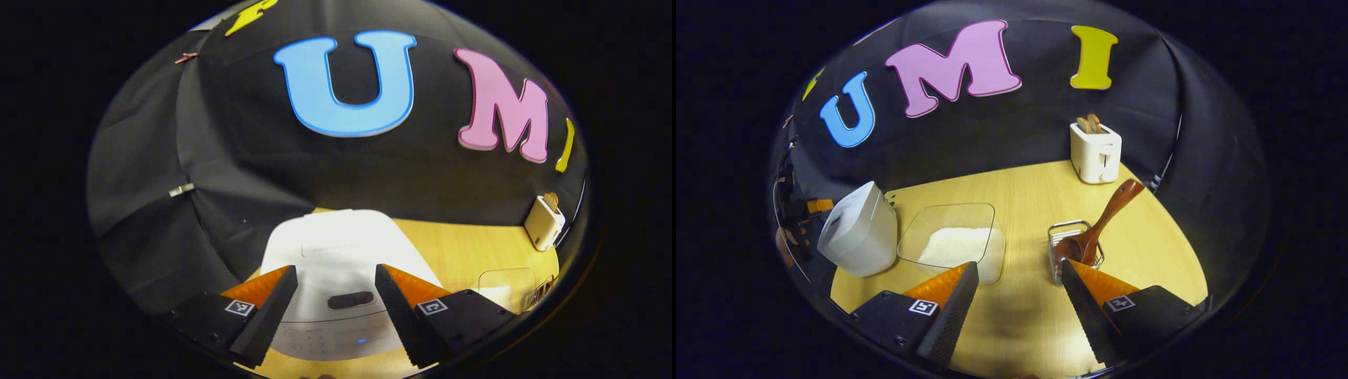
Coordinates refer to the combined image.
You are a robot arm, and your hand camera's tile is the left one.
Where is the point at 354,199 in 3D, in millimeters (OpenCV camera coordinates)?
(62, 24, 554)

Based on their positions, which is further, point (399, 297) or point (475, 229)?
point (475, 229)

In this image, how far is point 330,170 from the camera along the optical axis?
480 millimetres

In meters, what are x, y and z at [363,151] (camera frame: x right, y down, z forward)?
(0.069, -0.118, 0.403)

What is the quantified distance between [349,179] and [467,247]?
0.466 m

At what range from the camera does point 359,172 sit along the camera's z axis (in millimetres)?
456

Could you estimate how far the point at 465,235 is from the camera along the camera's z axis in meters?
0.446

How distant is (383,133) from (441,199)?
0.293 metres

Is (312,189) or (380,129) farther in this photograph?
(312,189)

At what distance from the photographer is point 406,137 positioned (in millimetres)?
341

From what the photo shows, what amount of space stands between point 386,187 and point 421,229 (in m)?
0.225

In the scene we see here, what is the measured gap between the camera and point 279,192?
24.56 inches

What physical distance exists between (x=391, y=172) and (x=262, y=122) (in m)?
0.398

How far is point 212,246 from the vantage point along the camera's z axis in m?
0.536

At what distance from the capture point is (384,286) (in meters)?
0.112

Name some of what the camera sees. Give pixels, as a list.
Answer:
- dark oval button [350, 301]

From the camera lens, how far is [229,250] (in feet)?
1.958

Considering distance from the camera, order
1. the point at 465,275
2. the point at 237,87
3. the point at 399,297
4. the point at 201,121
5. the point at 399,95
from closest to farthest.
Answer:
the point at 399,297 → the point at 399,95 → the point at 465,275 → the point at 237,87 → the point at 201,121
